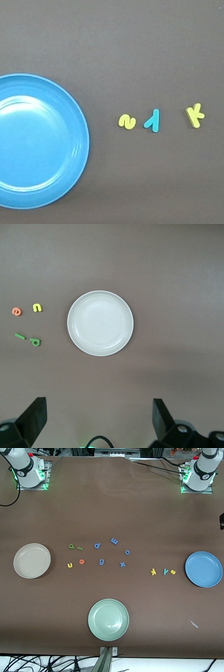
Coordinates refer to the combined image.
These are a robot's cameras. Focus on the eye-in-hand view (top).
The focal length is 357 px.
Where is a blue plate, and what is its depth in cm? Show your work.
Position in the image: (21, 139)
Endpoints: (21, 74), (21, 208)
Span in pixels = 208 - 74 = 134 px
Actual span ≈ 19.7 cm
Depth = focal length × actual span / span in pixels = 357 × 19.7 / 134 = 52.5 cm
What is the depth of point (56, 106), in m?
0.525
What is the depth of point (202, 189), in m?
0.552
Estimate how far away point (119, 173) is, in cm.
54.8
